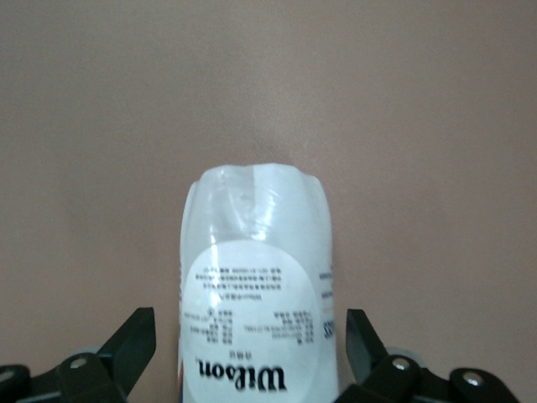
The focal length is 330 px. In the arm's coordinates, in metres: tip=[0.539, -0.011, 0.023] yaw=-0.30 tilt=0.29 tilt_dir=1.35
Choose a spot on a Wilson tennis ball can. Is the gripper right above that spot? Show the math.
Wilson tennis ball can: pixel (256, 286)
Going straight down, the gripper lands at: (250, 328)
Gap right in the picture ≈ 0.006 m
Gap up in the picture ≈ 0.022 m
Picture right, in the arm's axes = (cos(yaw), sin(yaw)) = (cos(-0.30), sin(-0.30)) = (0.955, -0.296)
Picture up, in the arm's axes = (-sin(yaw), cos(yaw)) = (0.296, 0.955)
Move = gap right × picture right + gap up × picture up = 0.006 × (0.955, -0.296) + 0.022 × (0.296, 0.955) = (0.012, 0.019) m
Target = tip + move = (0.539, -0.011) + (0.012, 0.019) = (0.551, 0.008) m
Distance to move = √(0.012² + 0.019²) = 0.022 m
Lined up (within 0.02 m)? 0.022 ≥ 0.02, so no
